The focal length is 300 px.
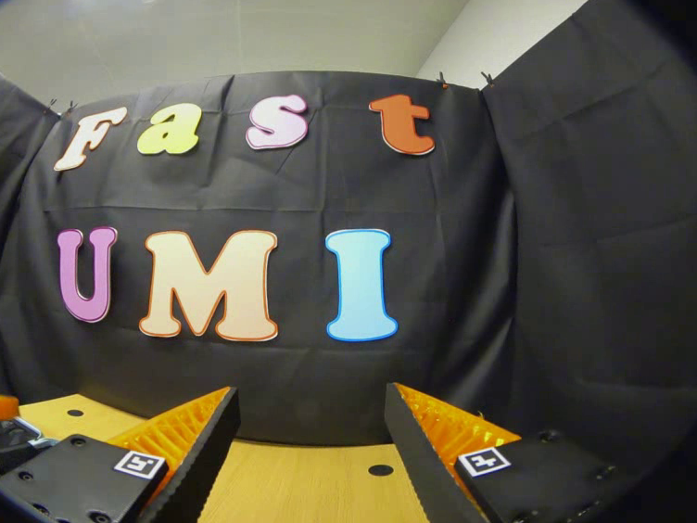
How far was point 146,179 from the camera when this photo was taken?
2.327 ft

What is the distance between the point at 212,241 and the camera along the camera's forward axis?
0.69 metres

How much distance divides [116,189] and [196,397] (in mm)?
735

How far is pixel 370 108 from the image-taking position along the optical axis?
85.8 centimetres

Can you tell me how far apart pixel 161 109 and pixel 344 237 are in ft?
2.80

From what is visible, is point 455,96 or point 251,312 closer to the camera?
point 251,312

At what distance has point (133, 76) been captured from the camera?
1.53 metres

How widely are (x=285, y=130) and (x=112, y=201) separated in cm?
59.5

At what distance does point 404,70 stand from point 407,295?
2233 millimetres

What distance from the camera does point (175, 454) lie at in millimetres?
69

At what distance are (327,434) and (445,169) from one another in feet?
2.96

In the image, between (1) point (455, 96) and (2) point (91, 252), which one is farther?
(1) point (455, 96)

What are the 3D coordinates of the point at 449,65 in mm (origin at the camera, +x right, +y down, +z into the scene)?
(682, -1381, 1404)

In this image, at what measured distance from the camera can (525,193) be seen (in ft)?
2.55

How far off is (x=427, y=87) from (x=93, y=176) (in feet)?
4.13

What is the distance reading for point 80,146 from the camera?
2.280ft

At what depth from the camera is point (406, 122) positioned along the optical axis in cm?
85.9

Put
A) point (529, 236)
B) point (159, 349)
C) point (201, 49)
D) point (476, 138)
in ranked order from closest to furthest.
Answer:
point (159, 349), point (529, 236), point (476, 138), point (201, 49)

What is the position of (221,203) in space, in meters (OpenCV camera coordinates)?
(-0.337, -0.176, 0.725)

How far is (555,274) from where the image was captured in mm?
652

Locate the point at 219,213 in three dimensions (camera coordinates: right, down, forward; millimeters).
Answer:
(-337, -143, 717)

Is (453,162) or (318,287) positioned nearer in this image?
(318,287)

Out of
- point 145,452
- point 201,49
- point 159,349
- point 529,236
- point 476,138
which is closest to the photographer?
point 145,452
